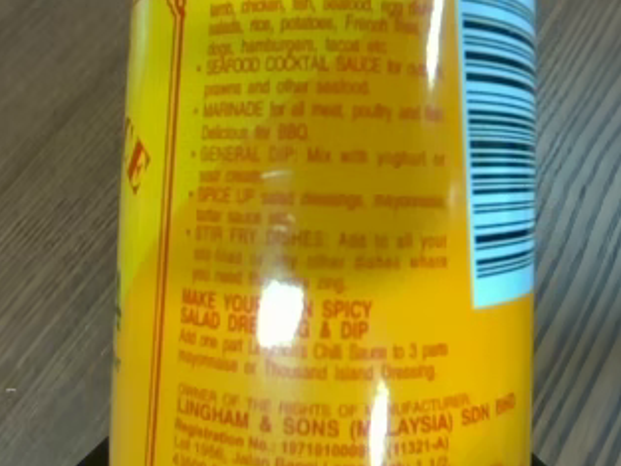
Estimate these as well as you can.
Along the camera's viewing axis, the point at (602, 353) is 0.29 m out.
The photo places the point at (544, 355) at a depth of 0.29 m.
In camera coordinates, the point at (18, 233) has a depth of 0.29 m.
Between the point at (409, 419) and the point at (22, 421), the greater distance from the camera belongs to the point at (22, 421).
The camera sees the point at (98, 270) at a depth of 0.29 m.
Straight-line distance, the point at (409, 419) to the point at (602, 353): 0.27 m.
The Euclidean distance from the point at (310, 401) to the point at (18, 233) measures 0.27 m.
